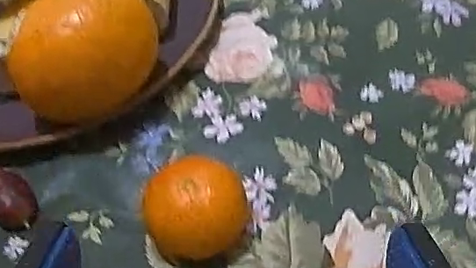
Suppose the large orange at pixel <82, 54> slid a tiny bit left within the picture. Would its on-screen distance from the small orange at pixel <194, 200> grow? yes
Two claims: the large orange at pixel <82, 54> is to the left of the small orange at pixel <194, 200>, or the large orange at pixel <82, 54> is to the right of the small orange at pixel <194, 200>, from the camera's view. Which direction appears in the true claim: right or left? left
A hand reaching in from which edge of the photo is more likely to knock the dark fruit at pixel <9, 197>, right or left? left
